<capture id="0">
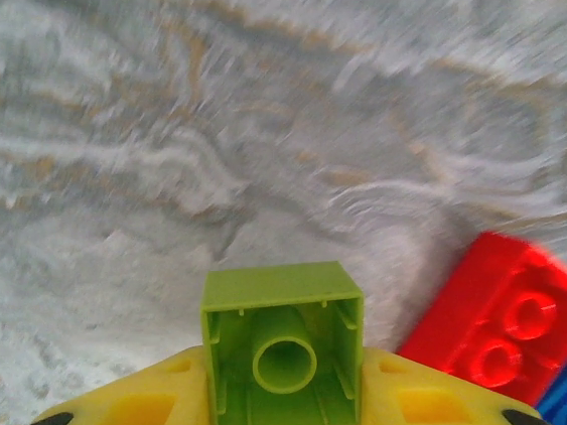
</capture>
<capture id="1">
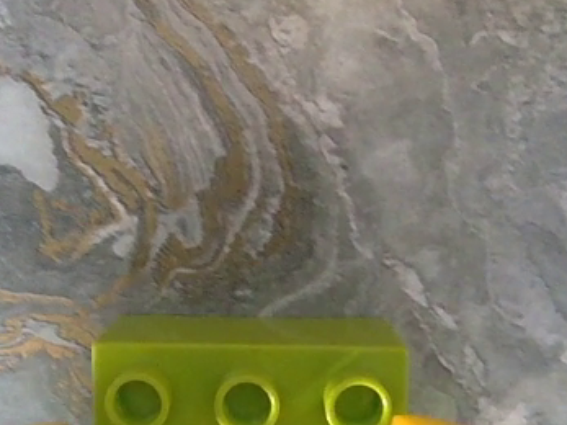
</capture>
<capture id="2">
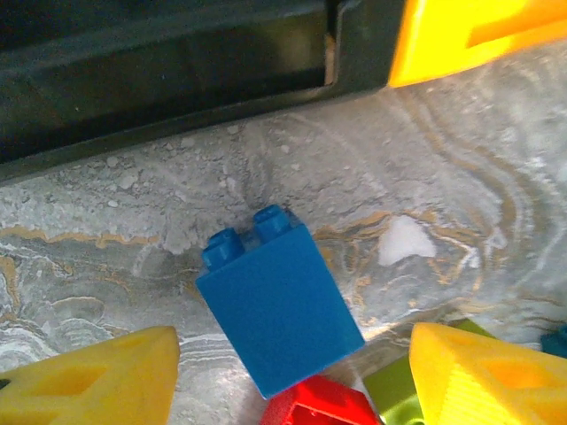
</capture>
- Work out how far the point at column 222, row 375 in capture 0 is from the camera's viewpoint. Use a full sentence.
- From the lens, the point at column 222, row 375 in capture 0 is about 9.1 centimetres away.
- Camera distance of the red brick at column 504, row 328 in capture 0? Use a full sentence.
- Seen from the camera, the red brick at column 504, row 328 in capture 0 lies at a depth of 10.8 centimetres.
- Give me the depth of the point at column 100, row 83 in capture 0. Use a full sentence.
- Seen from the camera, the point at column 100, row 83 in capture 0 lies at a depth of 10.1 centimetres.
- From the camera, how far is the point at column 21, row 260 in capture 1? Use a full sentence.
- Along the camera's viewing axis, the point at column 21, row 260 in capture 1 is 11.2 centimetres out.
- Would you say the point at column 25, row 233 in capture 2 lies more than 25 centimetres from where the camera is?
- no
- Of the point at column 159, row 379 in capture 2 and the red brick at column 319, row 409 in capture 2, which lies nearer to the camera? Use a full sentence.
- Looking at the point at column 159, row 379 in capture 2 and the red brick at column 319, row 409 in capture 2, the camera sits closer to the point at column 159, row 379 in capture 2.
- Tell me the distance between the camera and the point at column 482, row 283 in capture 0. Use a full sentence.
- The distance from the camera to the point at column 482, row 283 in capture 0 is 10.9 centimetres.
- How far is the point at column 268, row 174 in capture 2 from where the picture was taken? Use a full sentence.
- In camera coordinates, the point at column 268, row 174 in capture 2 has a depth of 11.7 centimetres.
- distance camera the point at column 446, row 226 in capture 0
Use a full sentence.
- The distance between the lens and the point at column 446, row 226 in capture 0 is 12.3 centimetres.
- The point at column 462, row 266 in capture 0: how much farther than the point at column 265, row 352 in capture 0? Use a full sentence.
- The point at column 462, row 266 in capture 0 is farther from the camera than the point at column 265, row 352 in capture 0 by 2.7 centimetres.
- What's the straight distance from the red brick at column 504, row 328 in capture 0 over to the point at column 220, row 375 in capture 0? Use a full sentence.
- The vector from the red brick at column 504, row 328 in capture 0 to the point at column 220, row 375 in capture 0 has a length of 7.8 centimetres.
